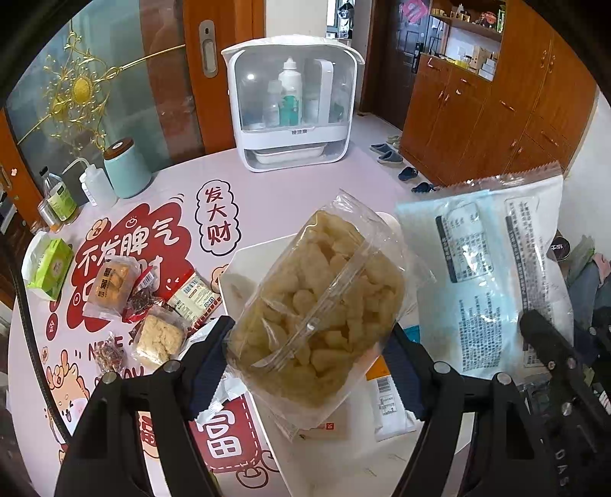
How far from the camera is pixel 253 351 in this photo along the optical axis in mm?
87

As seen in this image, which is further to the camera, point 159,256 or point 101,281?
point 159,256

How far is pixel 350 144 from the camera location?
1.951ft

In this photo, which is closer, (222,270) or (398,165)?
(222,270)

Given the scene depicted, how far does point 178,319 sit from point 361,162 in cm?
52.1

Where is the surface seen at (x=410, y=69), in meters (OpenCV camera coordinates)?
(1.176, -2.079, 1.750)

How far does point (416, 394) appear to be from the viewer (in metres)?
0.064

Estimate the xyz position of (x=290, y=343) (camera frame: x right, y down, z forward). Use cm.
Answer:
(-0.5, 3.3, 8.8)

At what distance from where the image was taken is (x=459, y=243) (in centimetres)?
11.7

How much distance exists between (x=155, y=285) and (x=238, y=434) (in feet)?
0.869

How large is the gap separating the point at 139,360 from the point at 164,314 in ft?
0.251

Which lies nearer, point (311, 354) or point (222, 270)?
point (311, 354)

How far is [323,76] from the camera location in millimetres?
344

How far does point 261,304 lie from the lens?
0.094 m

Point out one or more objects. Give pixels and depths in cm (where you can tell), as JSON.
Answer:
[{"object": "white tray", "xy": [244, 275], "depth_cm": 30.3}, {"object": "teal canister", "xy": [126, 168], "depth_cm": 40.7}, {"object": "green tissue box", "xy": [50, 268]}, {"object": "squeeze bottle", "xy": [97, 187]}]

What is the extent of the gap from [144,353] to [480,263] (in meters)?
0.358

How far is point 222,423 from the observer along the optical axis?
0.227 meters

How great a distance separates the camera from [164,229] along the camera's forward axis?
0.403m
